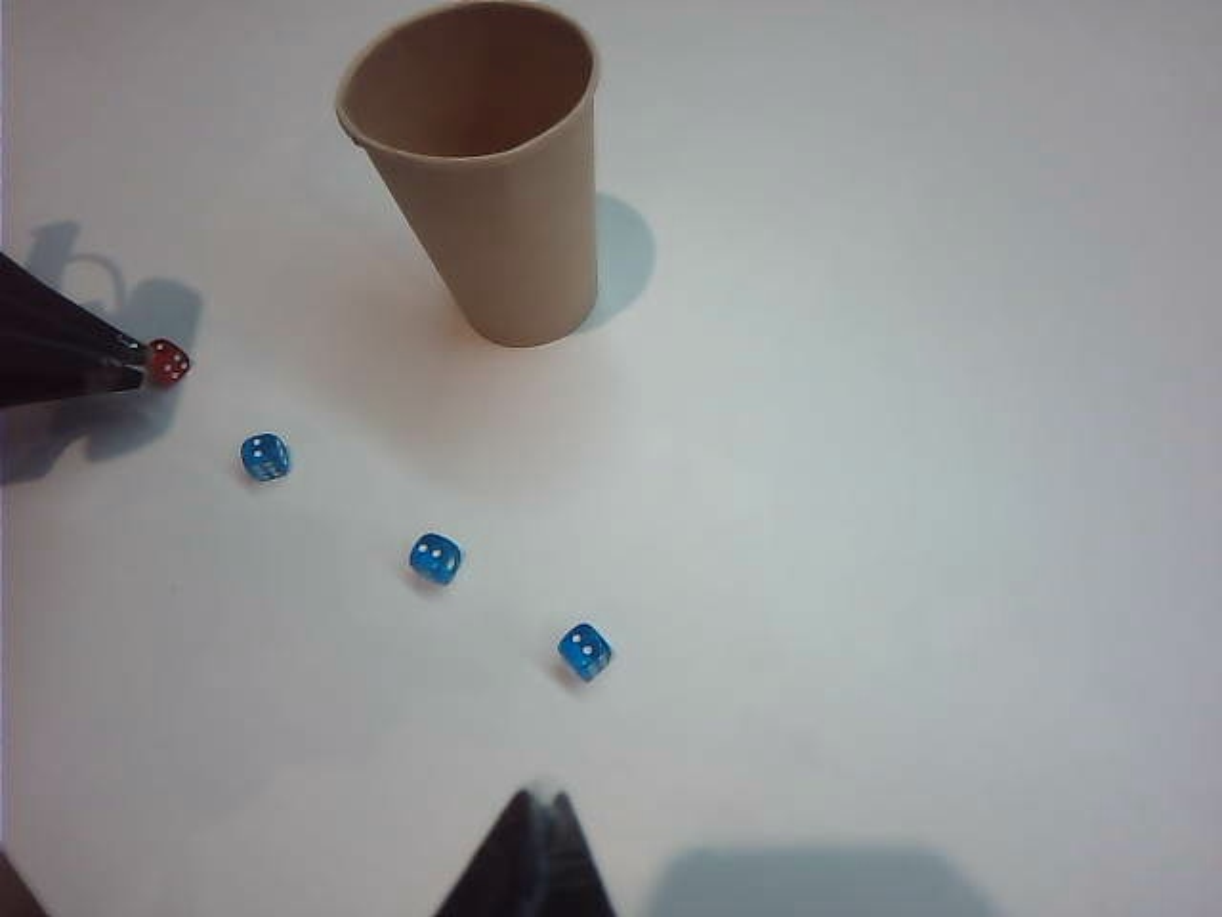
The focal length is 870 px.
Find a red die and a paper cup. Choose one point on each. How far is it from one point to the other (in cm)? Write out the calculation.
Red die: at (172, 360), depth ≈ 31.6 cm
Paper cup: at (485, 191), depth ≈ 24.2 cm
Gap across the image ≈ 13.1 cm
Depth gap = 31.6 - 24.2 = 7.4 cm
Total distance = √(gap across the image² + depth gap²) = √(13.1² + 7.4²) = 15.0 cm
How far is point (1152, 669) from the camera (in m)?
0.24
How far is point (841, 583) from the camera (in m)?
0.26
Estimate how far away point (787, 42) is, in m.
0.39
